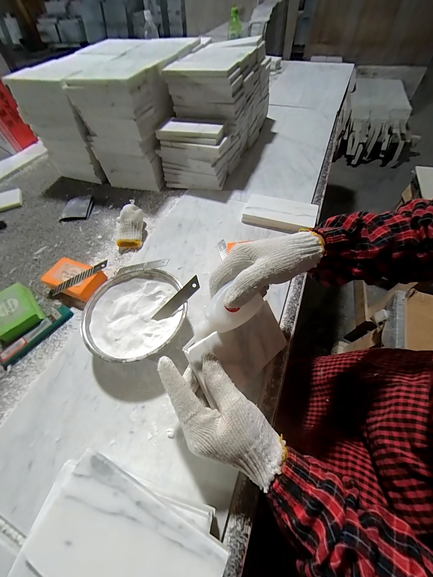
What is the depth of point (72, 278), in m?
0.383
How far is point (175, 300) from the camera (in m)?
0.307
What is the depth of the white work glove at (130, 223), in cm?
45.7
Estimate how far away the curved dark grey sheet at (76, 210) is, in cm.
54.2
